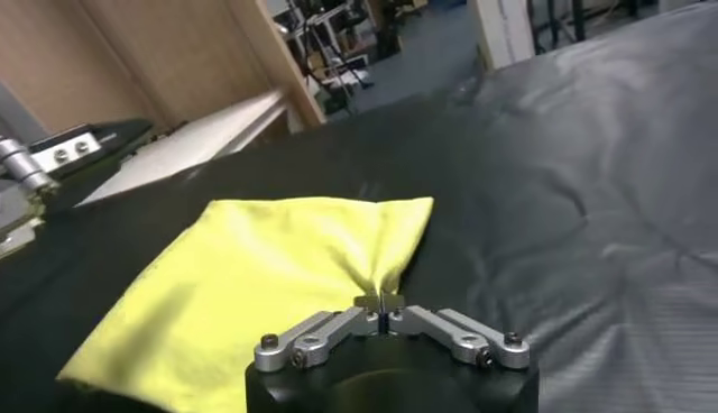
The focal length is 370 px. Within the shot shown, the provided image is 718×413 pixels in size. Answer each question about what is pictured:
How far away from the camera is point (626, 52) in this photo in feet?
1.287

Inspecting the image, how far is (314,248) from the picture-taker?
0.305 m

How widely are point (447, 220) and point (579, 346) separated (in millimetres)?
138

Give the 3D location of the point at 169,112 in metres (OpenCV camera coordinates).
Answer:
(-0.895, -0.469, 1.720)

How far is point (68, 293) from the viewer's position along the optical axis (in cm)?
52.8

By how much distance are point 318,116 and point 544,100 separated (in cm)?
103.4

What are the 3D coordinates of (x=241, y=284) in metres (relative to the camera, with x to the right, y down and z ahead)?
(-0.096, 0.057, 0.296)

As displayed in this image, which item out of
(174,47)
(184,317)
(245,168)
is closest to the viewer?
(184,317)

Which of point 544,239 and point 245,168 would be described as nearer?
point 544,239

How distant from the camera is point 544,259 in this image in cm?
22.3

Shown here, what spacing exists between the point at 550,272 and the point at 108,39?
1.967m

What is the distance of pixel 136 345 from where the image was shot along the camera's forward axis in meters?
0.267

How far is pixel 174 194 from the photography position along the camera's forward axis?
0.707 metres

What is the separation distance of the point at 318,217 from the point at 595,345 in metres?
0.223

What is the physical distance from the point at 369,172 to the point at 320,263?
0.536ft

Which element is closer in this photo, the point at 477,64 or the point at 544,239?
the point at 544,239

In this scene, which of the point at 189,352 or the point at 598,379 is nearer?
the point at 598,379

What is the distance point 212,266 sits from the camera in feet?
1.042

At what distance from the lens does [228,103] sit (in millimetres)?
1627

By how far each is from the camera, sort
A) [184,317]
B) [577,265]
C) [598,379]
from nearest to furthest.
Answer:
1. [598,379]
2. [577,265]
3. [184,317]

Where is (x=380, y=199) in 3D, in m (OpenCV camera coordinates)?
(0.020, -0.013, 0.364)

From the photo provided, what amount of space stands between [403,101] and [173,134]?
1.268m

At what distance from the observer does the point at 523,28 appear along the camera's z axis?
1004 mm
